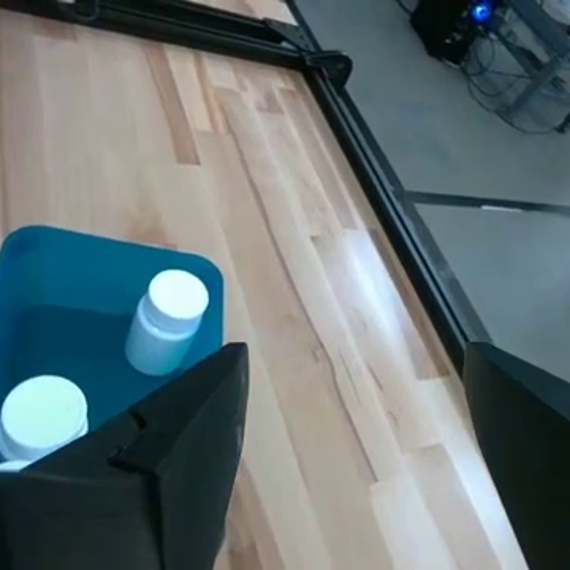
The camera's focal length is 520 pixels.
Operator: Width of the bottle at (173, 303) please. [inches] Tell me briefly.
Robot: Somewhere near 1.5in.
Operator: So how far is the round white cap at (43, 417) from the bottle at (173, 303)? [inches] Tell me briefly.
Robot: The distance is about 3.6in.
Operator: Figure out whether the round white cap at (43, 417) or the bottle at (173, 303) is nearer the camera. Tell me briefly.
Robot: Looks like the round white cap.
